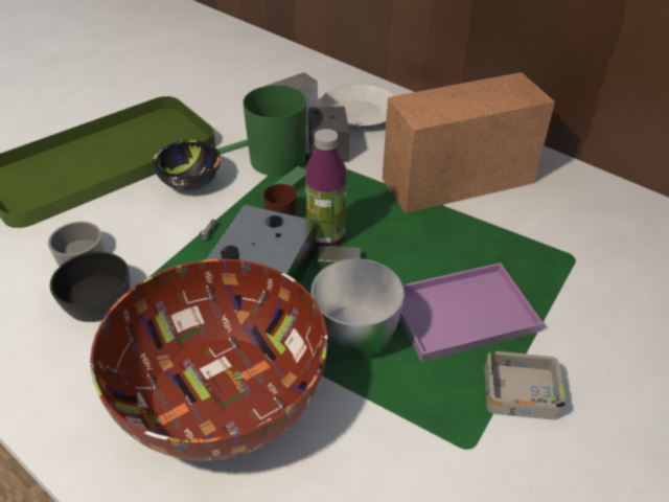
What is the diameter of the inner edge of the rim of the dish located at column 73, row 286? about 93 millimeters
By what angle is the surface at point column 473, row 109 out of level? about 0 degrees
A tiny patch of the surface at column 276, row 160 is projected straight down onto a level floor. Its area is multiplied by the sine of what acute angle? about 2 degrees
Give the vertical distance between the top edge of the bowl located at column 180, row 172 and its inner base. about 46 millimeters
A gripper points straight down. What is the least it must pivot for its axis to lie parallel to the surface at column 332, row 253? about 90 degrees
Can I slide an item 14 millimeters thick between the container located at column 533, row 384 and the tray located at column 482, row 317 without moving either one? yes
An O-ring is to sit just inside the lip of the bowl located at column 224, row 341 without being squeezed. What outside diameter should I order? about 245 millimeters
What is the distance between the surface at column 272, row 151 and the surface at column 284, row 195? about 85 millimeters
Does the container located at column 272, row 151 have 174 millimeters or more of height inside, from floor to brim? no
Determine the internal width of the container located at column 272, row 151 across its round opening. about 96 millimeters
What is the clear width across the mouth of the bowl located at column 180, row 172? about 95 millimeters
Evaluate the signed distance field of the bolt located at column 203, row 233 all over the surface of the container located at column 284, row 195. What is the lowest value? about 73 millimeters
